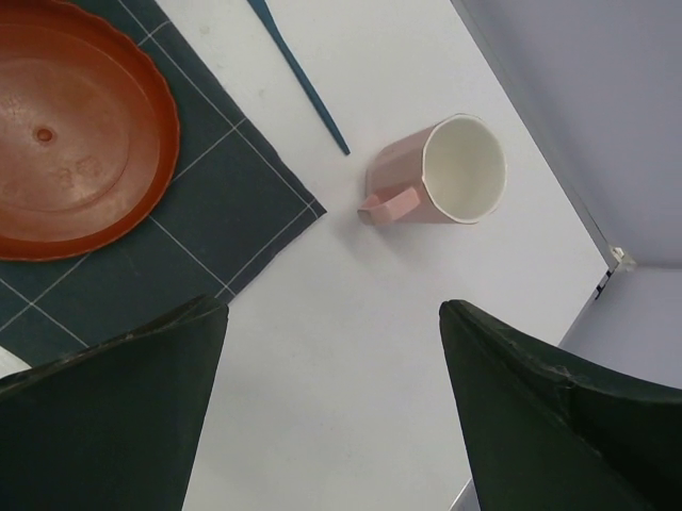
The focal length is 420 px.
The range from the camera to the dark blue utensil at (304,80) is 375 millimetres.
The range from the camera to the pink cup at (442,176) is 382 millimetres.
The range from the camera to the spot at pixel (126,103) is 307 millimetres.
